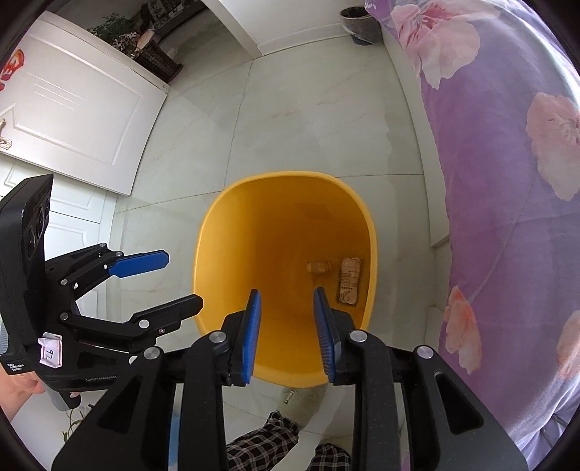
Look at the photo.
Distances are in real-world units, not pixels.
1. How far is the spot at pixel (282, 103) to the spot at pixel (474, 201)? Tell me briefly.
About 80.5 centimetres, straight-line.
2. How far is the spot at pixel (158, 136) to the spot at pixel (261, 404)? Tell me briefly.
About 146.3 centimetres, straight-line.
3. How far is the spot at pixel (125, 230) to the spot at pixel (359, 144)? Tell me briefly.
About 129.3 centimetres, straight-line.
